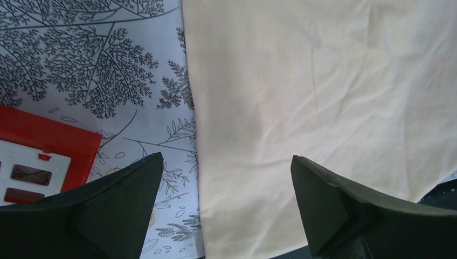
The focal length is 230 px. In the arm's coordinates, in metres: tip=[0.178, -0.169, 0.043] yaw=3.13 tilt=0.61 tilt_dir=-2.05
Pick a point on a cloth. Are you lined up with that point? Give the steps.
Cloth: pixel (323, 76)
Going straight down, the gripper lands at: (213, 141)
Gap right in the image ≈ 0.092 m
Gap up in the image ≈ 0.048 m
Image right, in the arm's axes = (cos(yaw), sin(yaw)) = (cos(3.13), sin(3.13)) = (-1.000, 0.012)
Image up, in the arm's axes = (-sin(yaw), cos(yaw)) = (-0.012, -1.000)
Move = gap right × image right + gap up × image up = 0.092 × (-1.000, 0.012) + 0.048 × (-0.012, -1.000) = (-0.093, -0.047) m
Target = tip + move = (0.178, -0.169) + (-0.093, -0.047) = (0.085, -0.216) m
Length of the move = √((-0.093)² + (-0.047)²) = 0.104 m
Lined up (within 0.02 m)? 0.104 ≥ 0.02, so no
